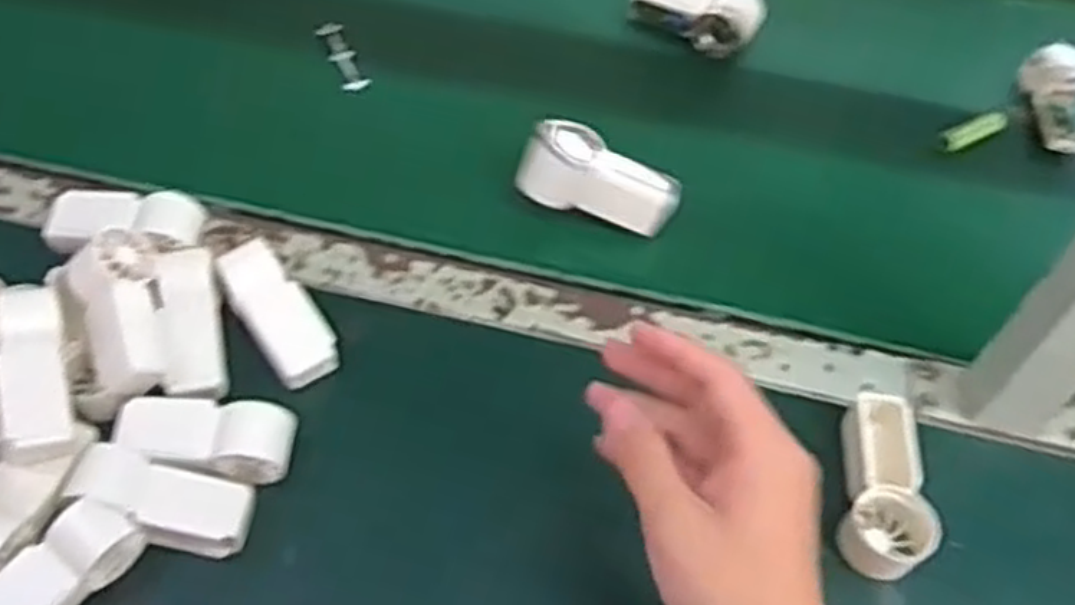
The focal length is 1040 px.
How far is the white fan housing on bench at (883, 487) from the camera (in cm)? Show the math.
Edge pixels: (895, 395), (885, 582)
Real span ≈ 10.0 cm
Apparent span = √((895 - 885)² + (582 - 395)²) = 187 px
Depth = focal length × real span / apparent span = 1040 × 10.0 / 187 = 55.6 cm
